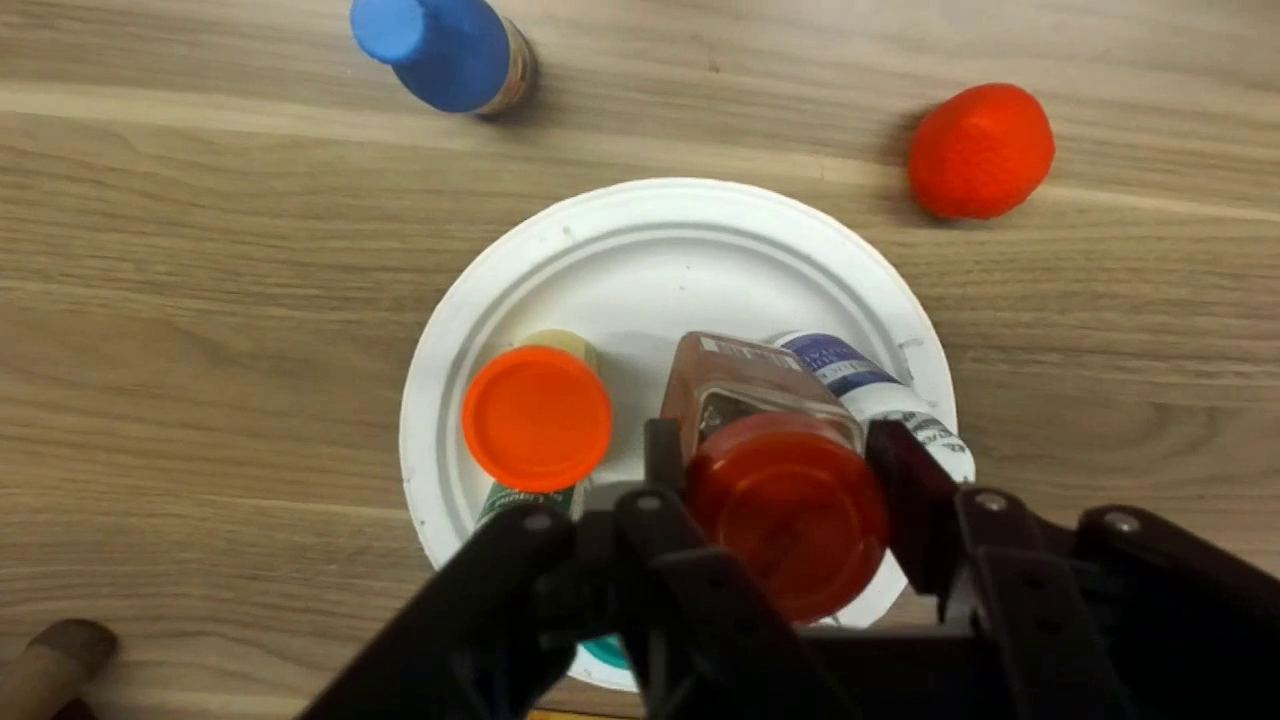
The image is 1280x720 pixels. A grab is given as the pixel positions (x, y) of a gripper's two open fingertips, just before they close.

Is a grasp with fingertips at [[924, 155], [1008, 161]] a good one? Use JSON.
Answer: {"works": false, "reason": "too_narrow"}

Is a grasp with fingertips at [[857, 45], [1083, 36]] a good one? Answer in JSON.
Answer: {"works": false, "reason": "misses"}

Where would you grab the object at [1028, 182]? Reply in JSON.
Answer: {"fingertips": [[952, 243], [984, 52]]}

